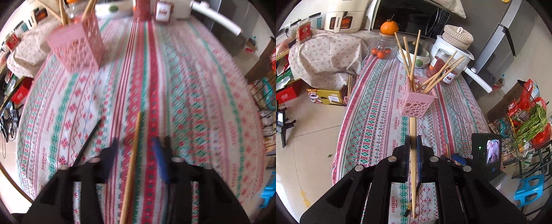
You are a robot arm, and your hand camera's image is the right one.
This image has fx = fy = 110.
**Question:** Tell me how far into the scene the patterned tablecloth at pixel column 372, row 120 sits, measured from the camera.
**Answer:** roughly 11.1 inches

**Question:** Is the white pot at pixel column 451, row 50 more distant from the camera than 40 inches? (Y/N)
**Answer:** N

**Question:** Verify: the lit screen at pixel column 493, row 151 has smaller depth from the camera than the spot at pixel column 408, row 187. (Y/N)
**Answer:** Y

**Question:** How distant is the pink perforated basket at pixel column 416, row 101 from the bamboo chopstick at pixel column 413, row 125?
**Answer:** roughly 6.1 inches

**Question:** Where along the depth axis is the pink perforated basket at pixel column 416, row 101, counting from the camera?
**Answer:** roughly 10.8 inches

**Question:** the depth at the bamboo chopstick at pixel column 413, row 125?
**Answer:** roughly 5.0 inches

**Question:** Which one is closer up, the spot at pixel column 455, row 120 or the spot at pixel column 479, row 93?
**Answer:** the spot at pixel column 455, row 120

